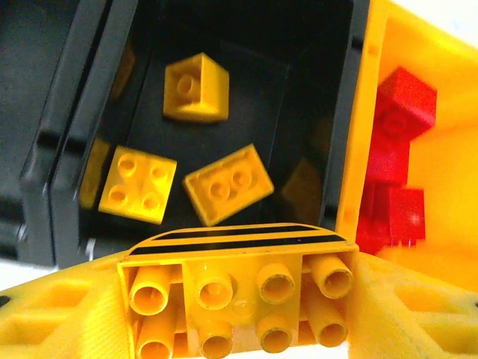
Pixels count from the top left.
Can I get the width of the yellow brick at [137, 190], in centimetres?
approx. 3.0 cm
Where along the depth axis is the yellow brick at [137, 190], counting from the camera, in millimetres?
approx. 147 mm
